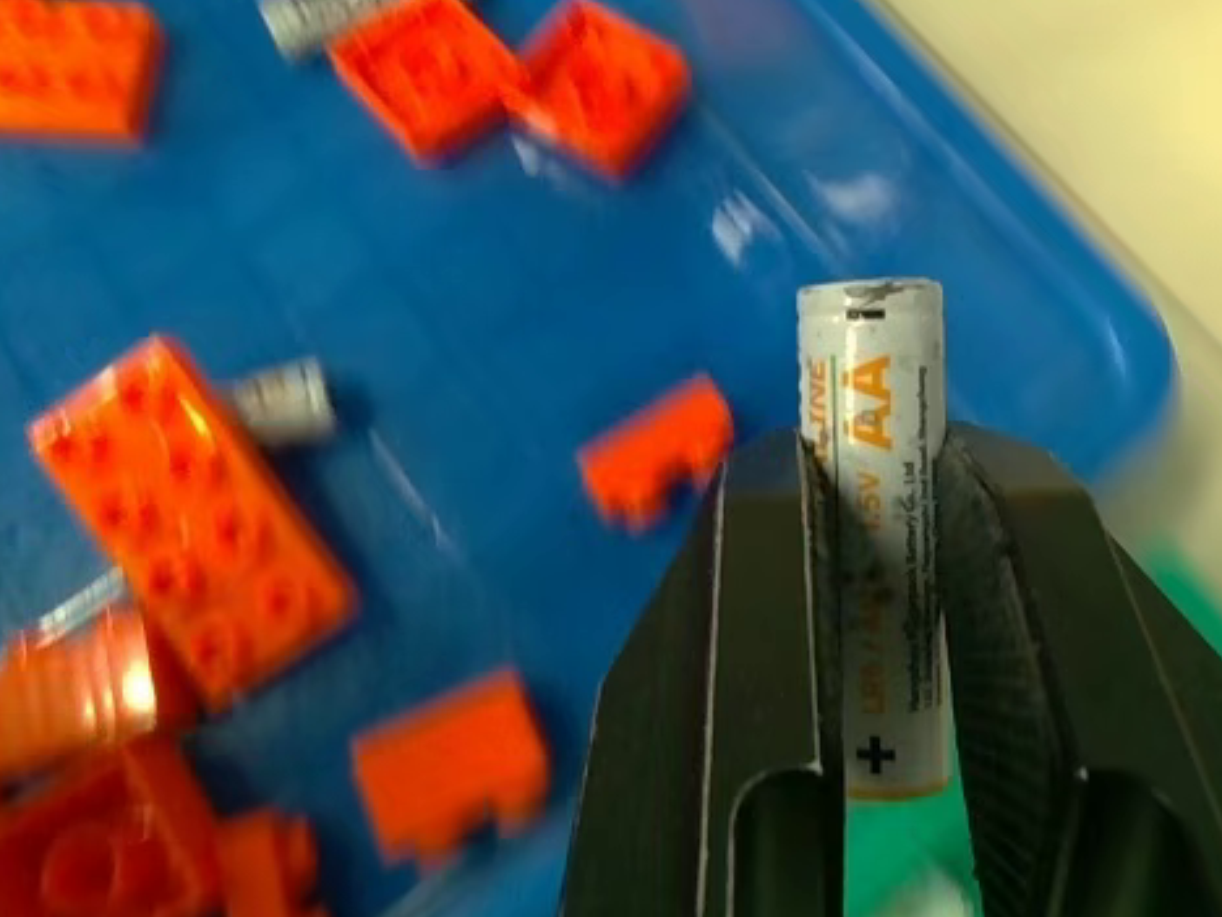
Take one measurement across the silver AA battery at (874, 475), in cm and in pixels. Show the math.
Real size ≈ 4.5 cm
Edge pixels: (870, 283), (881, 798)
Size in pixels = sqrt((881 - 870)^2 + (798 - 283)^2) = 515 px
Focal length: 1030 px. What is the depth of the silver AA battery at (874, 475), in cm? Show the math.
Depth = focal length * real size / size in pixels = 1030 * 4.5 / 515 = 9.0 cm
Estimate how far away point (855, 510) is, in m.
0.092
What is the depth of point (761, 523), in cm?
7.6
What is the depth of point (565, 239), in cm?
22.7
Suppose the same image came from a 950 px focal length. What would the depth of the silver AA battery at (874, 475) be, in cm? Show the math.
Depth = focal length * real size / size in pixels = 950 * 4.5 / 515 = 8.3 cm
